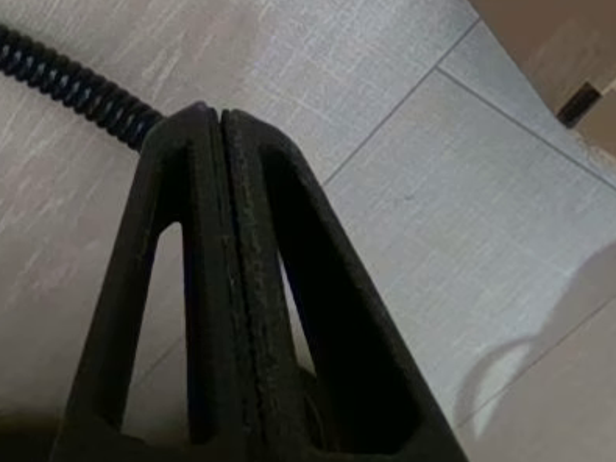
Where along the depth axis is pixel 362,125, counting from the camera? approx. 52.7 cm
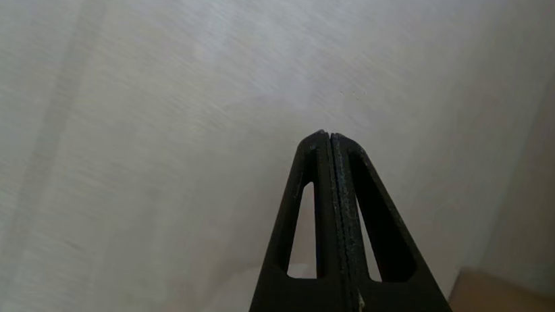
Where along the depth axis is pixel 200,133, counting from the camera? approx. 16.3 cm
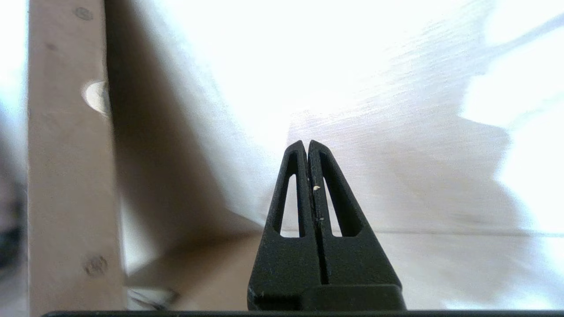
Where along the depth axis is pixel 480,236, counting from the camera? approx. 13.9 cm
